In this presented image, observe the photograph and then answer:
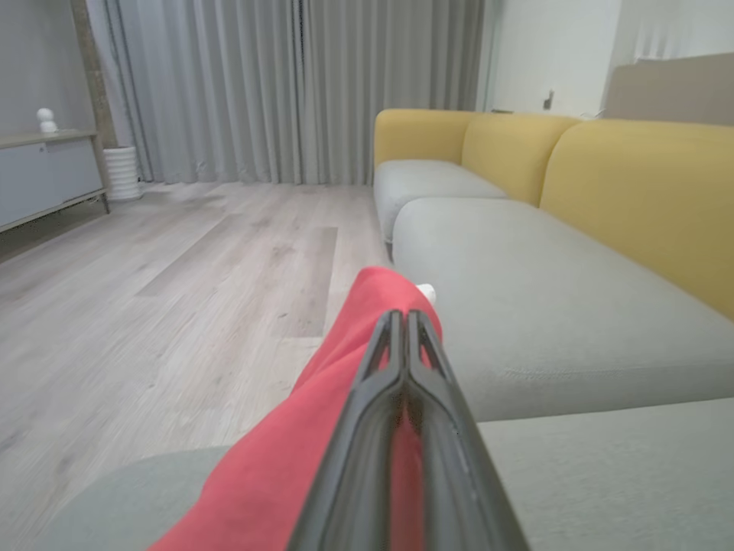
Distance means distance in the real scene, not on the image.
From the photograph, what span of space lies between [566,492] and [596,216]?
42.39 inches

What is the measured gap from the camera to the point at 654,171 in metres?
0.906

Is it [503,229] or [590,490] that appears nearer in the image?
[590,490]

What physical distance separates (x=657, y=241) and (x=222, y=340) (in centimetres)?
126.1

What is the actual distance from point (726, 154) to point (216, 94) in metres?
3.416

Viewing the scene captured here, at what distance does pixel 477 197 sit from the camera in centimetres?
146.3

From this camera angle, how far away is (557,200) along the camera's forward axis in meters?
1.368

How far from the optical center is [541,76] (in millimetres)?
2096

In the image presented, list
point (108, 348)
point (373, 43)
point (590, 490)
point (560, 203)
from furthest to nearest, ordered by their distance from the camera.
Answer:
1. point (373, 43)
2. point (560, 203)
3. point (108, 348)
4. point (590, 490)

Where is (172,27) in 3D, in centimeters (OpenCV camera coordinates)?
(-148.9, -190.6, 301.9)

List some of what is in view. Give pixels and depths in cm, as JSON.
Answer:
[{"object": "yellow backrest", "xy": [715, 230], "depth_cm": 72.1}, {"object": "pale wooden floor", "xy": [105, 305], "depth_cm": 139.6}]

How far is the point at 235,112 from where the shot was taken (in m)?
3.265

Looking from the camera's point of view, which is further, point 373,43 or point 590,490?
point 373,43

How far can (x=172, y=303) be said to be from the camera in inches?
55.73

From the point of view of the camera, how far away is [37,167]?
191.4 cm

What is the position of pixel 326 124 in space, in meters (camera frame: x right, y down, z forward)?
(-0.346, -1.305, 3.334)

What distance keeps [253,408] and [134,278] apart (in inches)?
39.93

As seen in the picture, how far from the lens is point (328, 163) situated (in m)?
3.452
